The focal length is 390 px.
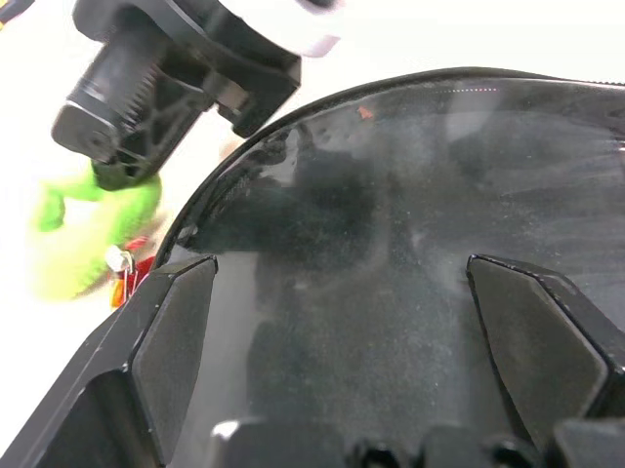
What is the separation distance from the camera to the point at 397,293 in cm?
11.4

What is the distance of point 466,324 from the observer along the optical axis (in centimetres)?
10.3

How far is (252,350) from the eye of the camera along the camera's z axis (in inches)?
4.54

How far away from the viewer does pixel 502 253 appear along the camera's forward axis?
0.112 m

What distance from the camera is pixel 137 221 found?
15.8 cm

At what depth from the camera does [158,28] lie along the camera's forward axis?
102 millimetres

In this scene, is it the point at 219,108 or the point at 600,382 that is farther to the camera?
the point at 219,108

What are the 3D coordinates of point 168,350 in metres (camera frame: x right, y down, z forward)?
(-0.027, 0.021, 0.070)

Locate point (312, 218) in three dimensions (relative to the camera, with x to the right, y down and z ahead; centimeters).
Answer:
(-0.1, -0.7, 14.5)

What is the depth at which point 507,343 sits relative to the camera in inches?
3.38

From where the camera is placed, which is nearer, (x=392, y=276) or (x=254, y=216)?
(x=392, y=276)

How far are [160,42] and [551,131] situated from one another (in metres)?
0.127

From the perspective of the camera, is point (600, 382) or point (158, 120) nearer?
point (600, 382)

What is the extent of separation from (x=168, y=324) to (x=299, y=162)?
0.108 meters

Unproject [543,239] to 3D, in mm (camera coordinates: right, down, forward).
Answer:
(67, 1, 111)

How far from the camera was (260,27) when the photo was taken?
0.098m

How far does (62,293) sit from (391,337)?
0.484 feet

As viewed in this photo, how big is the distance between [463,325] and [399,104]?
0.097 metres

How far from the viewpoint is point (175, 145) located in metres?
0.136

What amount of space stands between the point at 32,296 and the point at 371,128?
181mm

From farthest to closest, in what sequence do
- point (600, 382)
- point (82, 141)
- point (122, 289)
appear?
point (122, 289) → point (82, 141) → point (600, 382)

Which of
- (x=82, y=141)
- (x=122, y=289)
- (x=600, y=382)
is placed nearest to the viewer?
(x=600, y=382)

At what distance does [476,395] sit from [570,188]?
0.234ft
